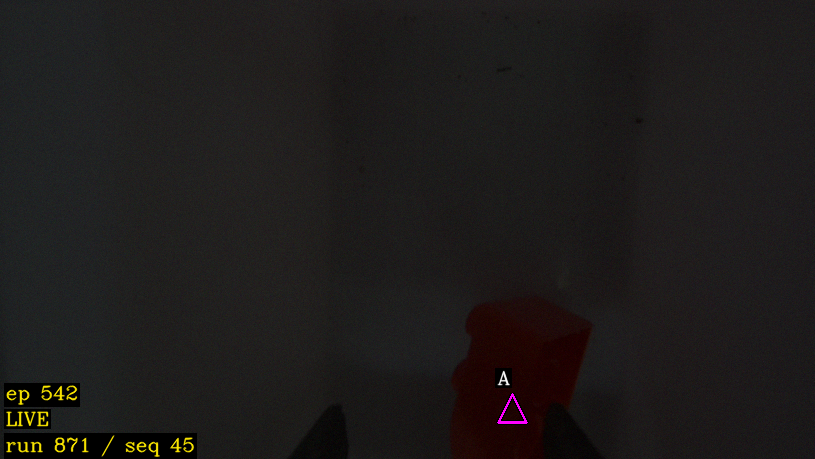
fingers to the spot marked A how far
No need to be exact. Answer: The gap is 0.02 m.
